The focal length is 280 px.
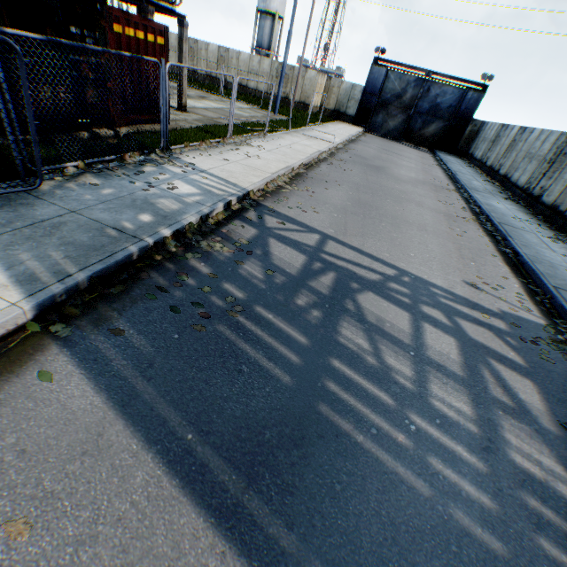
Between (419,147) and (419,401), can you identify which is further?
(419,147)

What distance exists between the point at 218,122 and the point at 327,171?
6.49m

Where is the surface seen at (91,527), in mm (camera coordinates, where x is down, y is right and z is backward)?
(1673, -1315, -1943)

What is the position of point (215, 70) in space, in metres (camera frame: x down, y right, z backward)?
(-22.96, -7.30, -30.55)

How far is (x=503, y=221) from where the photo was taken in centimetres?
1098

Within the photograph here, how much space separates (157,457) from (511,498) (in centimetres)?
334

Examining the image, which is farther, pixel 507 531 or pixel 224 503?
pixel 507 531

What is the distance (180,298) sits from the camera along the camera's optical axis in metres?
3.92

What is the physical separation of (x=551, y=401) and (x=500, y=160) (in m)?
22.1

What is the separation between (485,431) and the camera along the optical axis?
10.8 feet

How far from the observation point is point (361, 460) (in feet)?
8.89

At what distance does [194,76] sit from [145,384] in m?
38.4

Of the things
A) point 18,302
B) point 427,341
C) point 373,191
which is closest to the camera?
point 18,302

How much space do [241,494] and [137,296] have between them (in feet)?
8.74

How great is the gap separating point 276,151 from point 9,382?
1142 centimetres

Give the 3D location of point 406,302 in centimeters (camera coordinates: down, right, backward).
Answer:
(34, 221, -512)

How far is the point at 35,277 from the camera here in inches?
132

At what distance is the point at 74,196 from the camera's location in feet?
16.8

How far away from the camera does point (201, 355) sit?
10.7 ft

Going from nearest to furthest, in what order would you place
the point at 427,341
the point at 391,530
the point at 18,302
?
1. the point at 391,530
2. the point at 18,302
3. the point at 427,341

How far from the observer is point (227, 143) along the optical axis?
1063 centimetres

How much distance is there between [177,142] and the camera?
32.0 feet

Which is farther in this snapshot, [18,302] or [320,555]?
[18,302]
